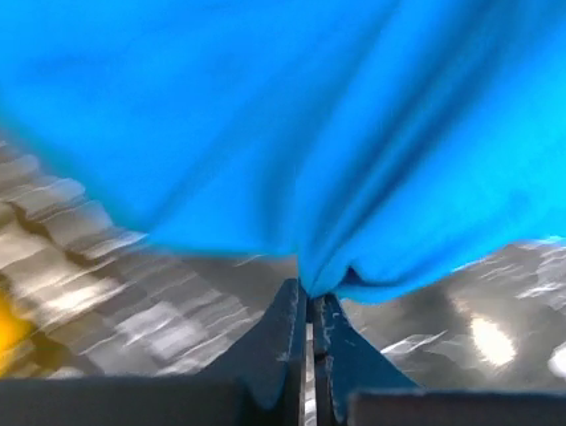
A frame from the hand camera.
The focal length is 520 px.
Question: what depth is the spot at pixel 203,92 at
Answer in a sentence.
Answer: From where the picture was taken, the spot at pixel 203,92 is about 192 millimeters away.

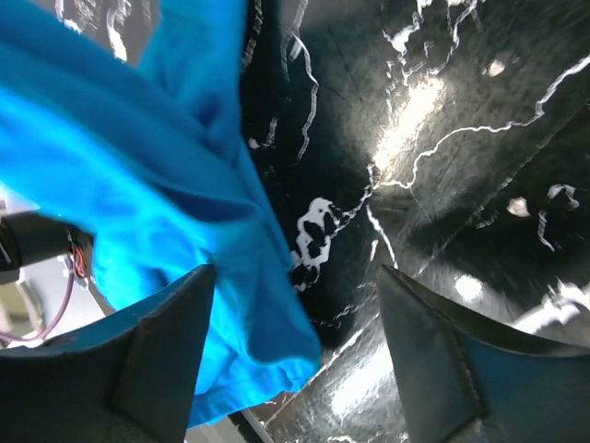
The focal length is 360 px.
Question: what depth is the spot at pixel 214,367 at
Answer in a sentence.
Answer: From where the picture was taken, the spot at pixel 214,367 is about 254 millimeters away.

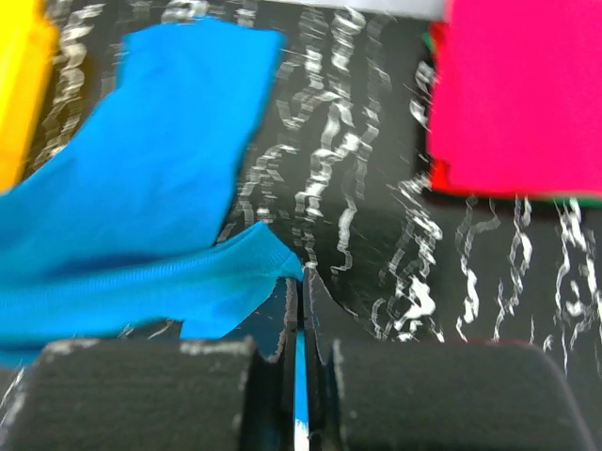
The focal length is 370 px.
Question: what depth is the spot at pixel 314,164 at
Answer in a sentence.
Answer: From where the picture was taken, the spot at pixel 314,164 is about 423 millimeters away.

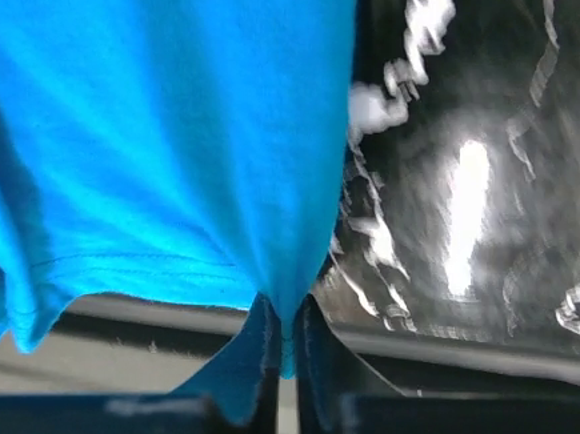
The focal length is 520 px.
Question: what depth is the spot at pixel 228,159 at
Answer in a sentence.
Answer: From where the picture was taken, the spot at pixel 228,159 is about 115 millimeters away.

